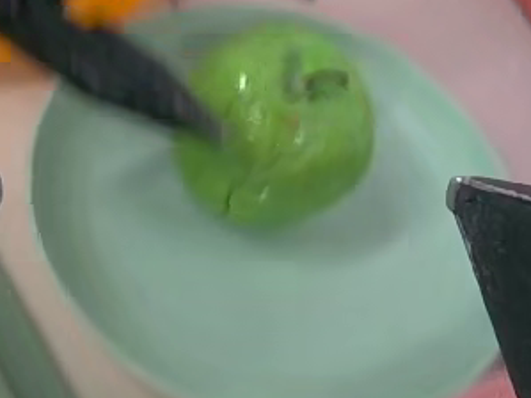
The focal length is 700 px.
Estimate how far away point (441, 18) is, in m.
0.39
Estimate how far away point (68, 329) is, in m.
0.23
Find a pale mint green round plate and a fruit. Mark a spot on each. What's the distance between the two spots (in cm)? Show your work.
Pale mint green round plate: at (336, 327), depth ≈ 24.0 cm
Fruit: at (290, 100), depth ≈ 23.0 cm
Difference in the image plane ≈ 8.0 cm
Depth difference = 24.0 − 23.0 = 1.0 cm
Straight-line distance = √(difference in the image plane² + depth difference²) = √(8.0² + 1.0²) = 8.1 cm
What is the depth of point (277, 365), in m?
0.23
